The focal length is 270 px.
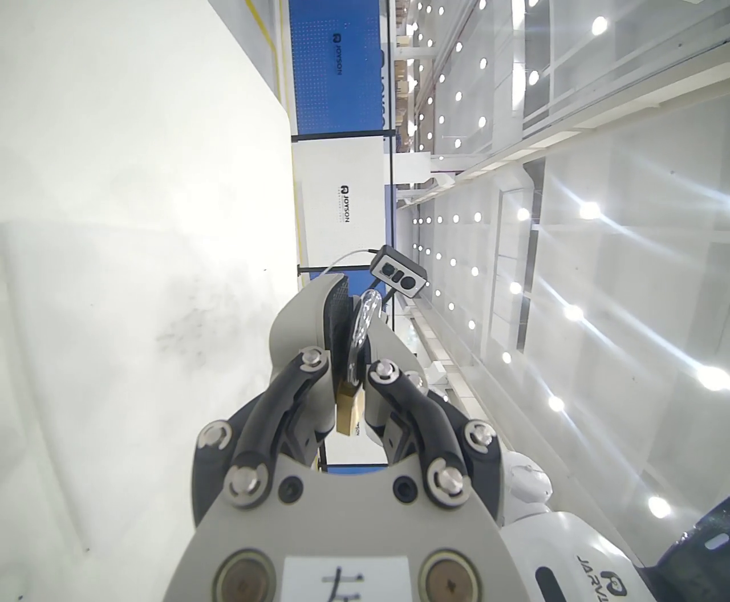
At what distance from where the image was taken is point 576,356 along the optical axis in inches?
141.84

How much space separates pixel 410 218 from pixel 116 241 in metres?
7.014

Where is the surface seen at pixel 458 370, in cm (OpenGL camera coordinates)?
(234.2, -158.5, -610.8)

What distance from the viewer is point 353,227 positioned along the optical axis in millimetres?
3065

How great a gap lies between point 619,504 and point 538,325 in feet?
8.098

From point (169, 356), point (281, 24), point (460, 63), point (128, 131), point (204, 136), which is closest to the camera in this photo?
point (128, 131)

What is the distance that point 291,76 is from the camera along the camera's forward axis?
2634mm

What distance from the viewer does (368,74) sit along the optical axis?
2.609 meters

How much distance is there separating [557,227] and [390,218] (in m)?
2.588

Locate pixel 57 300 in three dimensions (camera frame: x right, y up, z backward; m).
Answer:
(-0.162, 0.000, -0.137)

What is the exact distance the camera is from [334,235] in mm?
3102

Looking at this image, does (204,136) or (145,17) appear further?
(204,136)

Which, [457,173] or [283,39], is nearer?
[283,39]

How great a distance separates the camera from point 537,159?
4047mm

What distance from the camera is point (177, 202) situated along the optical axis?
23.6 cm

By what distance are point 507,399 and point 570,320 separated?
75.59 inches

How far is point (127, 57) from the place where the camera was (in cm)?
17.2
